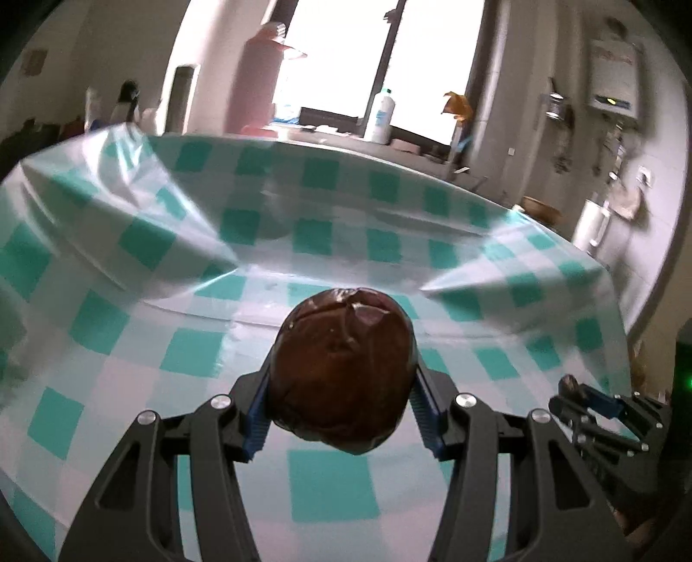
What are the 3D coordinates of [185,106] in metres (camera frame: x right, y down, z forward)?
(-0.388, -0.438, 0.462)

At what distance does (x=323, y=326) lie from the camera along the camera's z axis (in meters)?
0.089

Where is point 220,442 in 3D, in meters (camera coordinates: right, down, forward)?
(-0.033, 0.043, 0.057)

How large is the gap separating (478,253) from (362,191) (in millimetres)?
240

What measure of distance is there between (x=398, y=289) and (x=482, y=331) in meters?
0.142

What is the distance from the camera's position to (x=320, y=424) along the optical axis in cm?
7.8

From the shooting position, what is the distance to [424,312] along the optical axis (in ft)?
1.172

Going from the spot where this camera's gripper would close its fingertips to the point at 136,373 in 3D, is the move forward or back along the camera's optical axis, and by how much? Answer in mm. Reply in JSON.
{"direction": "forward", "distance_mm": 30}

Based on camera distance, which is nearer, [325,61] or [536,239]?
[536,239]

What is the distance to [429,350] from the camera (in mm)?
286

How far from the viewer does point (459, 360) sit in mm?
280

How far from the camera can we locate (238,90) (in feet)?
1.590

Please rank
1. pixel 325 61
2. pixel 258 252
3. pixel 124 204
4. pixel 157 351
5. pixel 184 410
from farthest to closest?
pixel 325 61 → pixel 258 252 → pixel 124 204 → pixel 157 351 → pixel 184 410

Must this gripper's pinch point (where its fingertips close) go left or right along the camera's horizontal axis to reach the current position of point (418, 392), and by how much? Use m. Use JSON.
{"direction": "right", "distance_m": 0.028}

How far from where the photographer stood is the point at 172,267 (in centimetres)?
27.4

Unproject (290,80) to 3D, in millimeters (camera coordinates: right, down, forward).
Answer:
(-222, -864, 876)

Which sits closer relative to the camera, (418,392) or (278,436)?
(418,392)

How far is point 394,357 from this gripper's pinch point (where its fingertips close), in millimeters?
48

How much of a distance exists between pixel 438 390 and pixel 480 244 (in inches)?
18.25

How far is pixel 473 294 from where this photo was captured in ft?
1.256

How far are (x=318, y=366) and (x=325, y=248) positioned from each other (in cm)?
32.9

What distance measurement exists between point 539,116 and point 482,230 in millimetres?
1027

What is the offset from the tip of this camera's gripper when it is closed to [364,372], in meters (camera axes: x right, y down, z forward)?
(0.007, -0.007, -0.050)

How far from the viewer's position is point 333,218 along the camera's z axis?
41.2 cm

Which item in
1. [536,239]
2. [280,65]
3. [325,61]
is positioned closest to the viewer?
[536,239]

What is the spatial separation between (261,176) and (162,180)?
6.47 inches

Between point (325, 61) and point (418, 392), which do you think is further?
point (325, 61)
